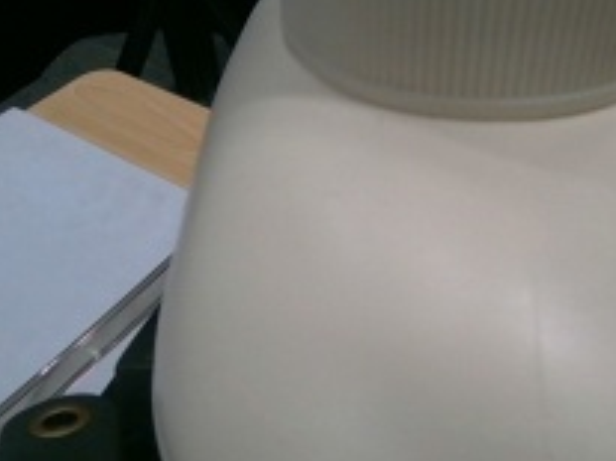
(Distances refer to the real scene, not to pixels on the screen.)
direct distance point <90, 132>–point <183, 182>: 96 millimetres
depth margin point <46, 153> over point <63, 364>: 207 millimetres
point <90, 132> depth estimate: 495 millimetres
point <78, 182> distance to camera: 430 millimetres
